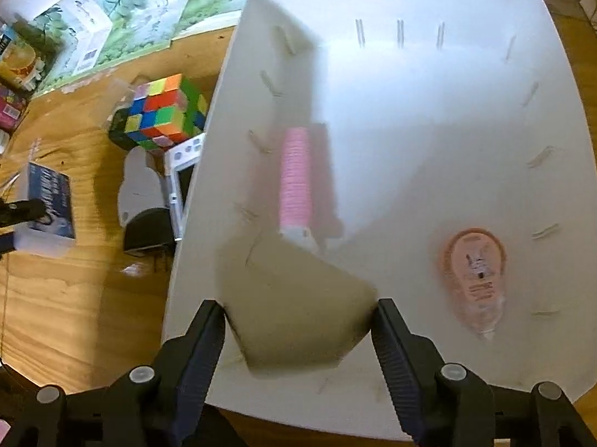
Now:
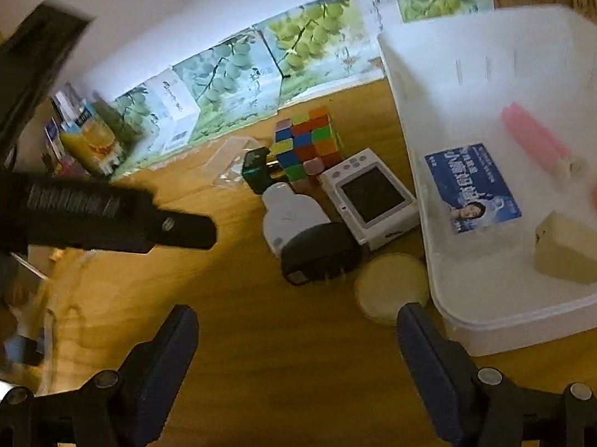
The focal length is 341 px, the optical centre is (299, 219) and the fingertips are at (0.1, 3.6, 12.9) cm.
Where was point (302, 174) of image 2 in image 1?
[155, 146]
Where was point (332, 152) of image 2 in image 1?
[176, 133]
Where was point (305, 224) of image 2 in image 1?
[146, 204]
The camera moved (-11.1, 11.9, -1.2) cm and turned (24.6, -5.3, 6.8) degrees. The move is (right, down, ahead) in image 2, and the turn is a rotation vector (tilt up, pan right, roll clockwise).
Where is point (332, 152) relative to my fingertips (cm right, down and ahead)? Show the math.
Match in image 1: (176, 133)
Lens distortion: small
With the camera's turn undone = (176, 133) rotated by (-24.6, 5.3, -6.8) degrees = (211, 295)
Disparity in y = 295 - 152 = 143 px
Pixels from centre = 295 - 219 = 76 px
Depth = (focal length · move down - pixels from centre · move ahead) / disparity = (341 · 11.9 - 76 · (-1.2)) / 143 = (4057.9 - (-91.2)) / 143 = 4149.1 / 143 = 29.0 cm
Right of the camera = (x - centre x) · depth / focal length = (332 - 299) · 29.0 / 341 = 2.8 cm
Down from the camera = (y - centre y) · depth / focal length = (152 - 219) · 29.0 / 341 = -5.7 cm
From the fingertips = (right, down, depth) - fingertips = (2.8, -5.7, 29.0) - (0.1, 3.6, 12.9) = (2.7, -9.3, 16.1) cm
Between the fingers? no
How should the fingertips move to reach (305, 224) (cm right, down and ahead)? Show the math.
Match in image 1: (146, 204)
Lens distortion: small
With the camera's turn undone = (146, 204) rotated by (-24.6, 5.3, -6.8) degrees = (180, 373)
Disparity in y = 373 - 224 = 149 px
Pixels from centre = 373 - 219 = 154 px
Depth = (focal length · move down - pixels from centre · move ahead) / disparity = (341 · 11.9 - 154 · (-1.2)) / 149 = (4057.9 - (-184.8)) / 149 = 4242.7 / 149 = 28.5 cm
Right of the camera = (x - centre x) · depth / focal length = (305 - 299) · 28.5 / 341 = 0.5 cm
Down from the camera = (y - centre y) · depth / focal length = (224 - 219) · 28.5 / 341 = 0.4 cm
From the fingertips = (right, down, depth) - fingertips = (0.5, 0.4, 28.5) - (0.1, 3.6, 12.9) = (0.4, -3.2, 15.6) cm
Between the fingers? no
